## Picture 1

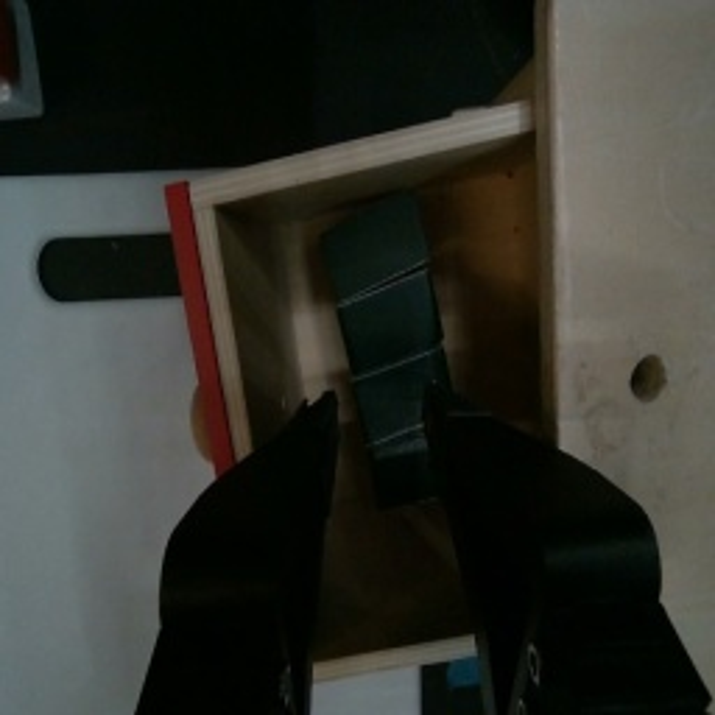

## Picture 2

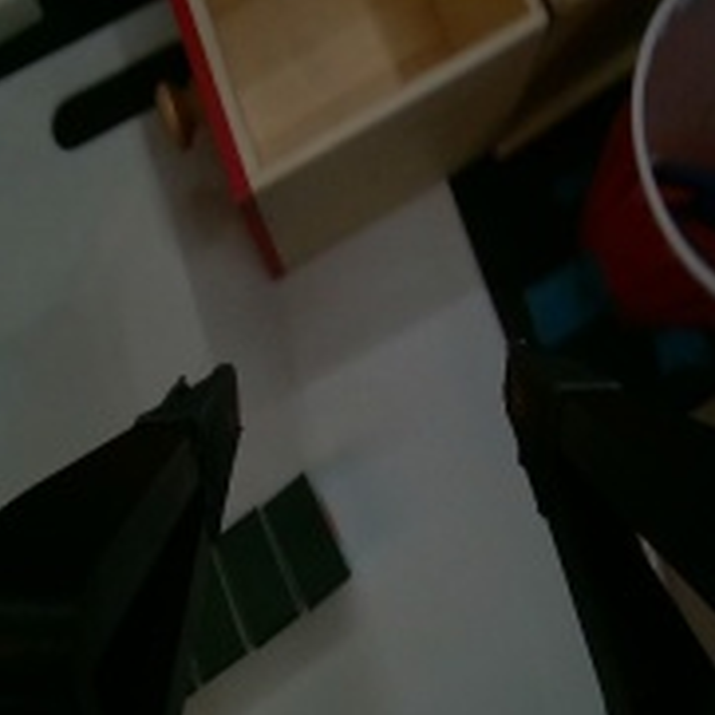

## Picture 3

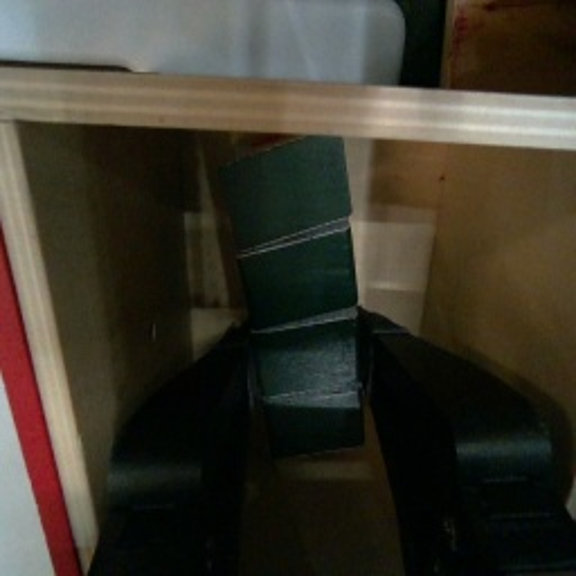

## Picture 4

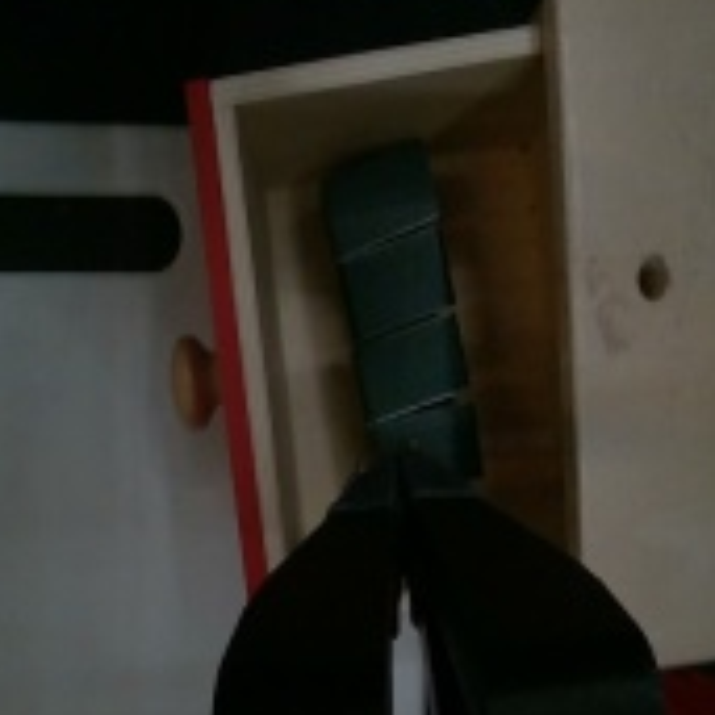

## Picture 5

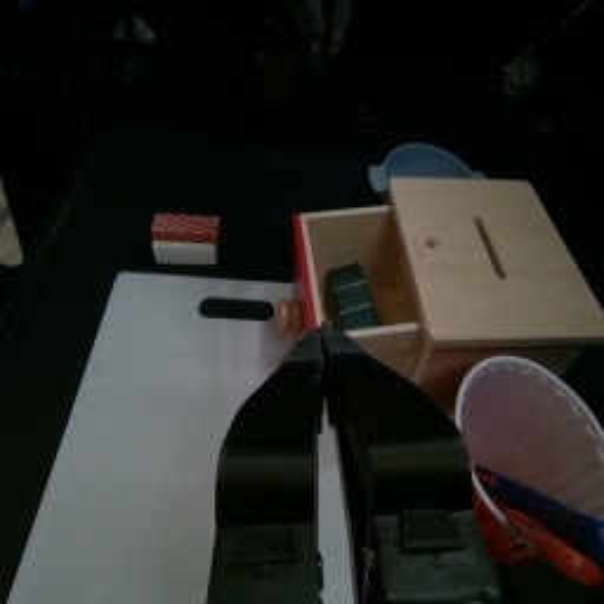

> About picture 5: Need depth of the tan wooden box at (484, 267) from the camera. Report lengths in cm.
approx. 31.6 cm
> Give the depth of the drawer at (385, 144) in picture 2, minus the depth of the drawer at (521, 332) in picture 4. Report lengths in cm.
-4.0 cm
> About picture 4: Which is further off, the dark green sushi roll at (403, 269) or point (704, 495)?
the dark green sushi roll at (403, 269)
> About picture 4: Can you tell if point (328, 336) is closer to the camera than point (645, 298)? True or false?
false
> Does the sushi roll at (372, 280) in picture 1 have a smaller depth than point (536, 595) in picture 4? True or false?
false
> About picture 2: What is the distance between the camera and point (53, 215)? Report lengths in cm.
approx. 30.4 cm
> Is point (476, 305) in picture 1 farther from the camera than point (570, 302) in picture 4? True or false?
true
